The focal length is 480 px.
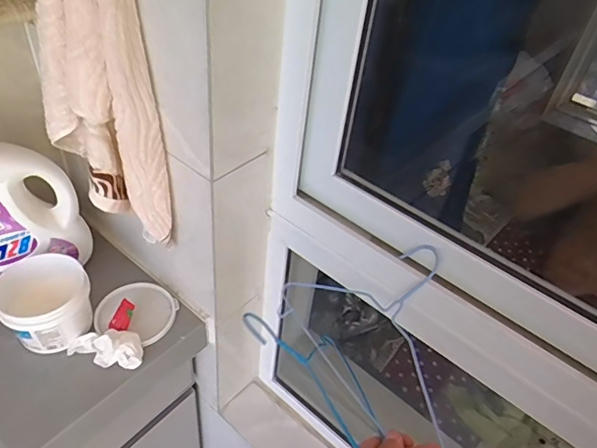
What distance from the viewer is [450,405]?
1.078 metres

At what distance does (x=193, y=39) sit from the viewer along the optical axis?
483mm

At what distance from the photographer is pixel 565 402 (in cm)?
52.5

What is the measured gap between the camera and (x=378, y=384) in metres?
1.024

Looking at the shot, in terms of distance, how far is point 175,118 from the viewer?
0.570 meters

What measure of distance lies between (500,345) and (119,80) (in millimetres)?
515

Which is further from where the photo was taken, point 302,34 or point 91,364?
point 91,364

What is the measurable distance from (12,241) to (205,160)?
0.375m

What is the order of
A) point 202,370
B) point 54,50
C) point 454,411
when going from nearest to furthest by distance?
point 54,50, point 202,370, point 454,411

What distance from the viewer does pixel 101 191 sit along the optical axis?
0.606 metres

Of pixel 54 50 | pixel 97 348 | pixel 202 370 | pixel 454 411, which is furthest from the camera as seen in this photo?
pixel 454 411

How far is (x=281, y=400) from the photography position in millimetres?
988

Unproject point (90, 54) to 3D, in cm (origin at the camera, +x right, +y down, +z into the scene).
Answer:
(-22.2, -18.1, 51.0)

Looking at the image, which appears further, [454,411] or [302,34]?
[454,411]

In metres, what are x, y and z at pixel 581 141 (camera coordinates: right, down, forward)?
(1.019, -0.296, 1.775)

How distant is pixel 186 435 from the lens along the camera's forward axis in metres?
1.325

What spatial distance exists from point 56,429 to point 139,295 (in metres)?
0.224

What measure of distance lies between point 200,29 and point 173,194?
0.250 m

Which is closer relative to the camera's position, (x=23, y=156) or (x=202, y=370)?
(x=23, y=156)

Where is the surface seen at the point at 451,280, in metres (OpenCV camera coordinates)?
(0.186, 0.069, 0.590)

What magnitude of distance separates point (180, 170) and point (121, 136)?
8.5 centimetres

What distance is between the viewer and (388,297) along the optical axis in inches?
25.00

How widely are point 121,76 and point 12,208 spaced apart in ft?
1.038
